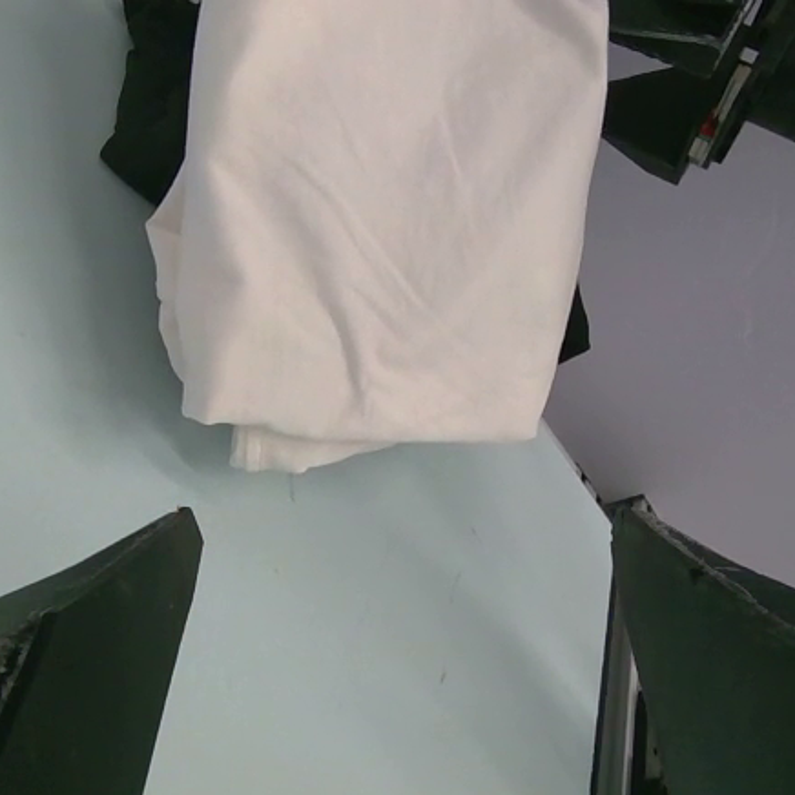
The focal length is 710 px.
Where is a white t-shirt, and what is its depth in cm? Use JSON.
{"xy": [369, 219], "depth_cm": 28.5}
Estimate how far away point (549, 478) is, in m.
0.590
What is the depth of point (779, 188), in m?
0.527
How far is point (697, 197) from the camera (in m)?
0.546
